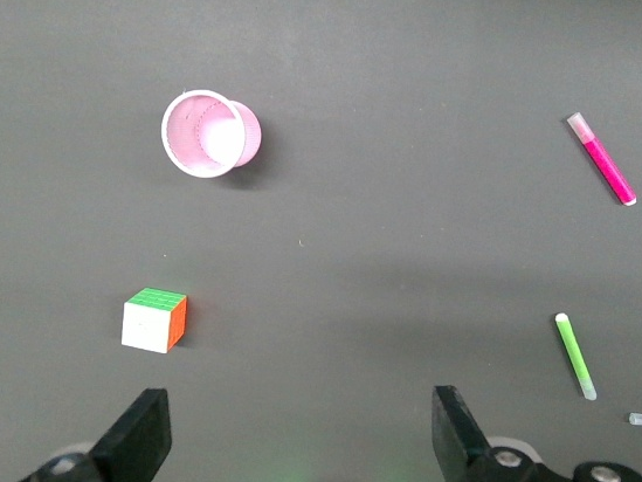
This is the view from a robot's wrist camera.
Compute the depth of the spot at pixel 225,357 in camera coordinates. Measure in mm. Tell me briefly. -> The depth of the spot at pixel 225,357 is 650 mm.
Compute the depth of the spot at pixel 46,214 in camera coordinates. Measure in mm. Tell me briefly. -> The depth of the spot at pixel 46,214 is 624 mm.
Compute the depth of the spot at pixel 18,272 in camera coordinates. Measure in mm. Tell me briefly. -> The depth of the spot at pixel 18,272 is 649 mm.
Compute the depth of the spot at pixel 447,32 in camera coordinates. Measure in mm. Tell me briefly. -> The depth of the spot at pixel 447,32 is 523 mm.
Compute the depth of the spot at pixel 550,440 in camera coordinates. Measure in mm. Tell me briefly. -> The depth of the spot at pixel 550,440 is 632 mm.
